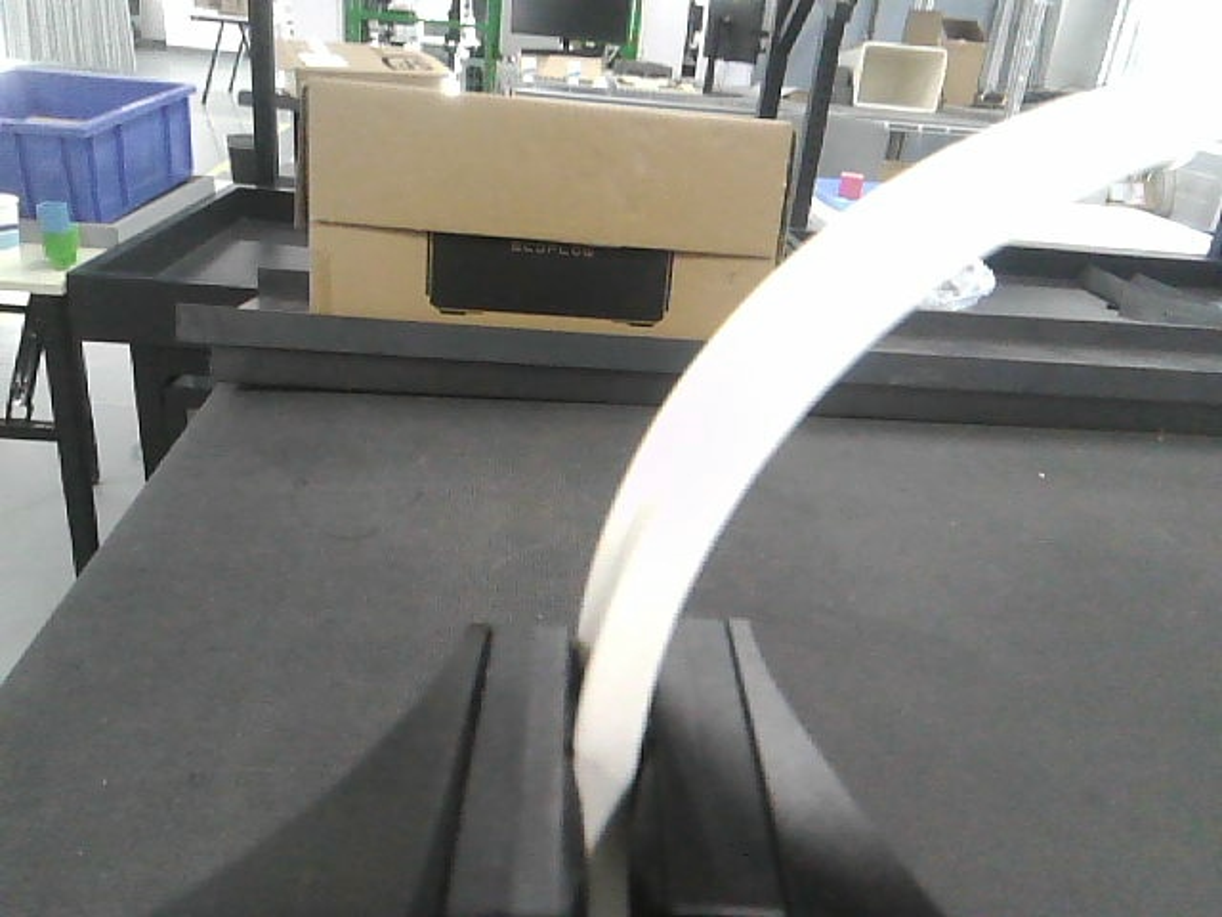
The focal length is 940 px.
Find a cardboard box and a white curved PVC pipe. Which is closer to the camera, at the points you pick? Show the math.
Cardboard box: pixel (499, 211), depth: about 89.0 cm
White curved PVC pipe: pixel (951, 209), depth: about 8.7 cm
Compare the depths: 8.7 < 89.0
Answer: white curved PVC pipe
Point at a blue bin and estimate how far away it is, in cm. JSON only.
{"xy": [90, 142], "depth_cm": 133.5}
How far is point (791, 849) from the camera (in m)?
0.073
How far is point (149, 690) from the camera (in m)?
0.539
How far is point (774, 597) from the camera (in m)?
0.678
